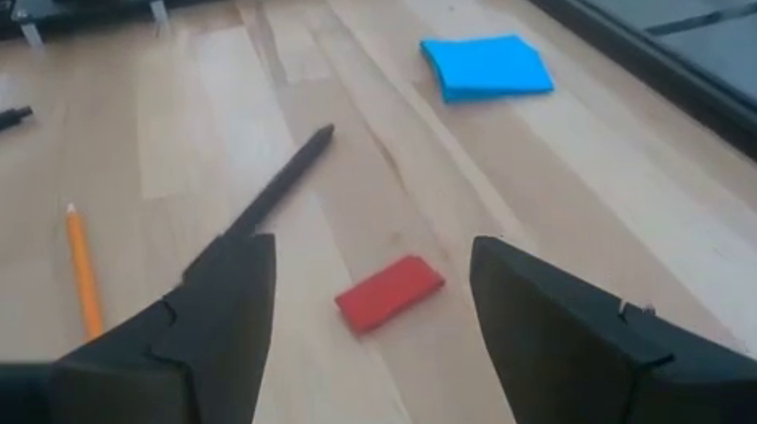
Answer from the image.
### If the pencil at column 81, row 268 and the black pen at column 276, row 187 traded places, would the black pen at column 276, row 187 then be on the left or right of the pencil at column 81, row 268 in the photo?
left

### Which horizontal direction in the camera image points from the black pen at column 276, row 187 toward the pencil at column 81, row 268: right or left?
left

